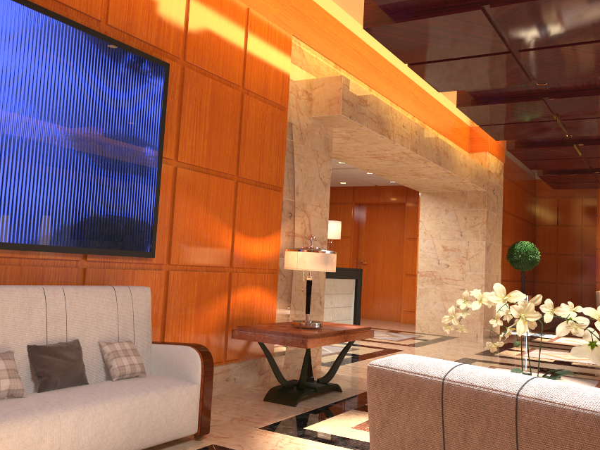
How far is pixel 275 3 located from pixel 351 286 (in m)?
6.29

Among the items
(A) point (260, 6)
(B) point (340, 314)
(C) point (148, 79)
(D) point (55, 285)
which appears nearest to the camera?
(D) point (55, 285)

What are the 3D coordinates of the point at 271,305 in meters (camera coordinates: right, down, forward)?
(-0.27, 0.77, 5.99)

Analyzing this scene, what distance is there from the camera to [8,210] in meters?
3.51

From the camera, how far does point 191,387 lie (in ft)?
12.7

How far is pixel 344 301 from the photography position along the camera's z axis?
11.0m

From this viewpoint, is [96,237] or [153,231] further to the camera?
[153,231]

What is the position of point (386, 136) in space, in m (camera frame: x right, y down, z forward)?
(1.05, -1.07, 7.57)

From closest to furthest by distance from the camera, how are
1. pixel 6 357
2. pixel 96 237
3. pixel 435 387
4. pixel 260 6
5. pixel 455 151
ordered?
1. pixel 435 387
2. pixel 6 357
3. pixel 96 237
4. pixel 260 6
5. pixel 455 151

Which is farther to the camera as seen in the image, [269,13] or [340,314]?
[340,314]

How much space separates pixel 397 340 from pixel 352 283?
4.59 feet

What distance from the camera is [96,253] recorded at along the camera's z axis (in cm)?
406

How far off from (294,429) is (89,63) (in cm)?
283

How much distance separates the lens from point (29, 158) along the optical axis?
362 centimetres

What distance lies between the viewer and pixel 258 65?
5735mm

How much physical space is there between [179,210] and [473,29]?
9.84 feet

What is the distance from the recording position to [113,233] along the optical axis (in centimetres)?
419

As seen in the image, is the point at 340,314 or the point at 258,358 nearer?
the point at 258,358

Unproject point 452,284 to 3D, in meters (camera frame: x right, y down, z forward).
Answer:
(2.90, 1.14, 11.98)

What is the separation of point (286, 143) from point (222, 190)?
122cm

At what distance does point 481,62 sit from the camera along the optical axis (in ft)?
20.6

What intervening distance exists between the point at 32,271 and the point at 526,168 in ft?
50.5

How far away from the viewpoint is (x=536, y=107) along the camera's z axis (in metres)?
7.84
